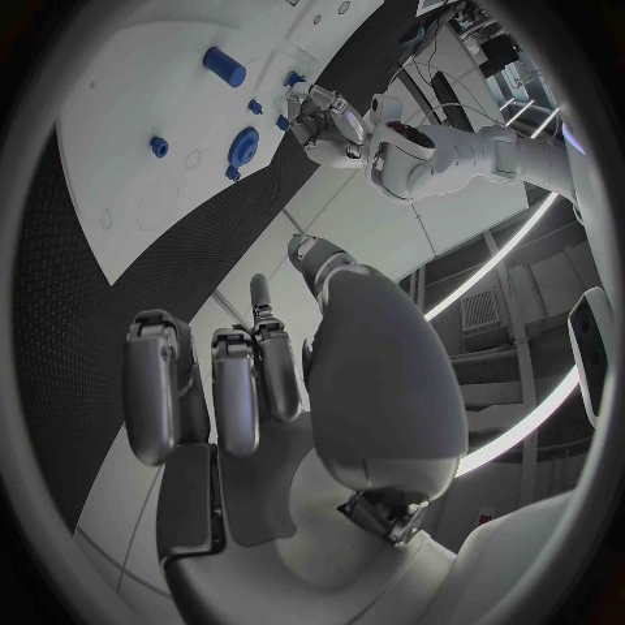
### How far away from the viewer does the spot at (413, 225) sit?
1277 millimeters

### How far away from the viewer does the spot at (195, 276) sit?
482 millimeters

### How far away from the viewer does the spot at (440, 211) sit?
1145 millimeters

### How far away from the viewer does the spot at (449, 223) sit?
1156 millimeters

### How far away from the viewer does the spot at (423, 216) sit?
1214 millimeters

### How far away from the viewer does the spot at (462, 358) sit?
1580 millimeters

